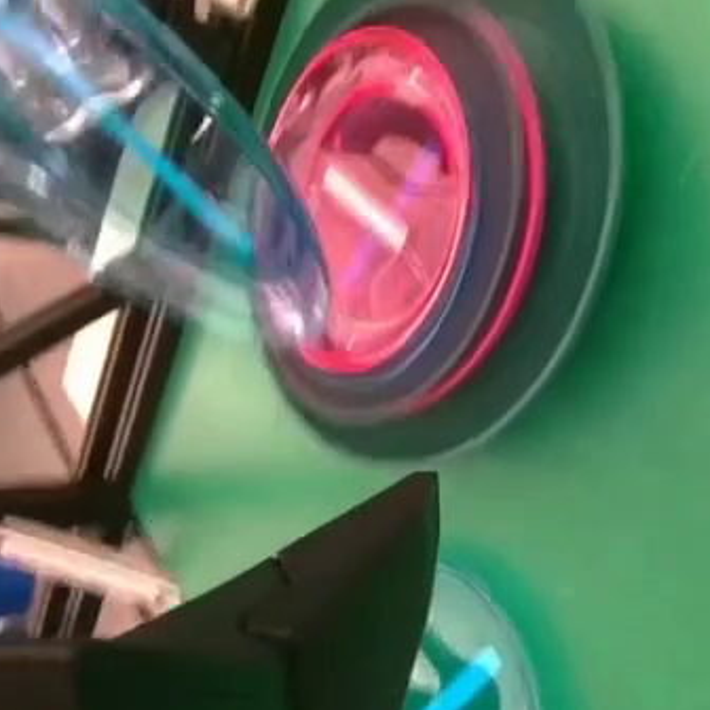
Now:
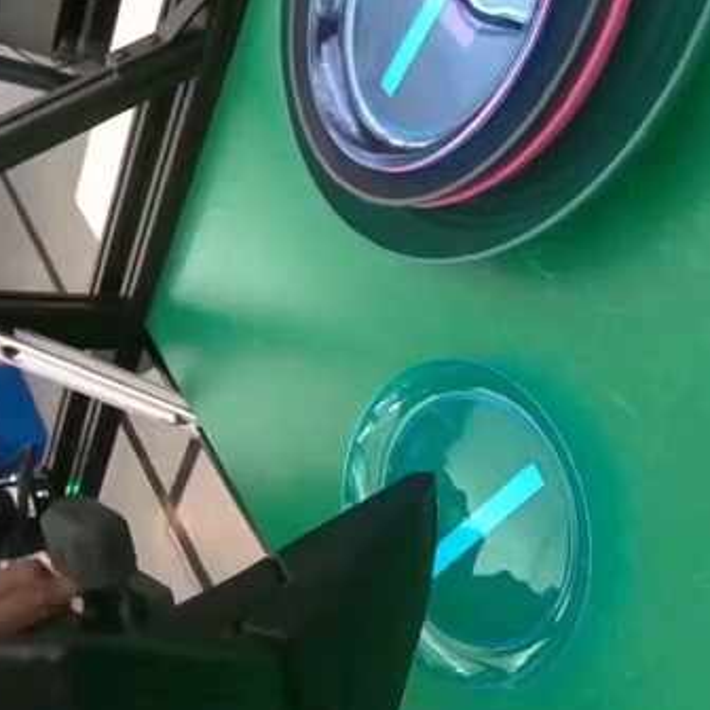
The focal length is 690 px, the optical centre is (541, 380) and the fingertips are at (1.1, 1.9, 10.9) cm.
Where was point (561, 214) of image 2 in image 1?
[507, 417]
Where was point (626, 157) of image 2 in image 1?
[562, 355]
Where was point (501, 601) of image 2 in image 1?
out of view
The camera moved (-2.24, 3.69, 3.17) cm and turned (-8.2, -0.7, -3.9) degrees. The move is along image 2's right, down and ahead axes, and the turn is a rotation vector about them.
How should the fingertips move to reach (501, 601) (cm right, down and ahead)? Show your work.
Match in image 1: out of view, so can't triangulate
Depth by eye ≈ 32.0 cm
Right of the camera = (x − centre x) × depth ÷ focal length = (501 − 541) × 32.0 ÷ 690 = -1.9 cm
Down from the camera = (y − centre y) × depth ÷ focal length = (601 − 380) × 32.0 ÷ 690 = 10.2 cm
From the fingertips = (right, down, depth) − fingertips = (-1.9, 10.2, 32.0) − (1.1, 1.9, 10.9) = (-3.0, 8.3, 21.1) cm
Between the fingers? no
